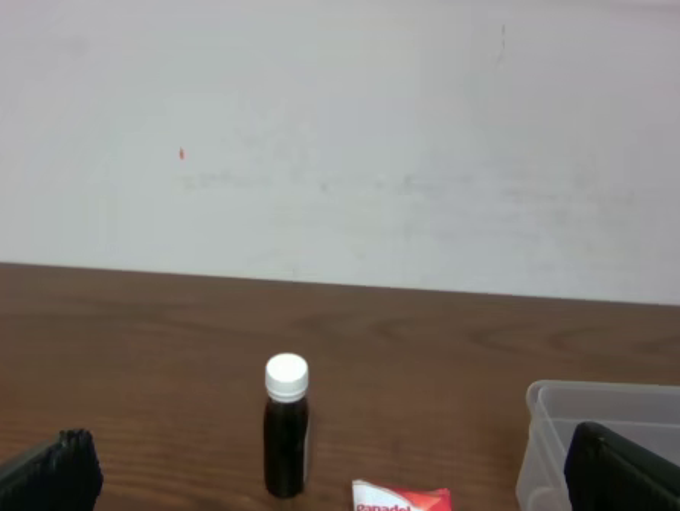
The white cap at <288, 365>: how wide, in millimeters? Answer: 28 mm.
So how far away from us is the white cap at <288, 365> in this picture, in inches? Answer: 14 in.
